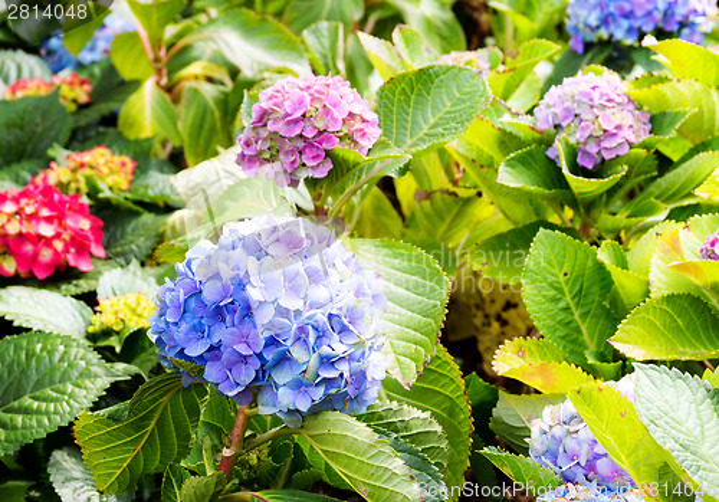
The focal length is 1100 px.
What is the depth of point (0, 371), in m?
0.877
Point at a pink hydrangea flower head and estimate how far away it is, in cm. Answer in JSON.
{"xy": [305, 128], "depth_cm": 85.1}
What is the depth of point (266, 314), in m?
0.710
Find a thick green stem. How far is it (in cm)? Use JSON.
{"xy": [235, 443], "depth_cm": 78.9}
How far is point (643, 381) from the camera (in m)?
0.732
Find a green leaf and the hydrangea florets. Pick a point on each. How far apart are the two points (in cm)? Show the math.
Green leaf: pixel (442, 409), depth ~ 88.8 cm
Hydrangea florets: pixel (276, 317), depth ~ 71.5 cm
Gap in the image plane ~ 14.7 cm
Depth gap = 88.8 - 71.5 = 17.3 cm
Total distance = sqrt(gap in the image plane**2 + depth gap**2) = sqrt(14.7**2 + 17.3**2) = 22.7 cm
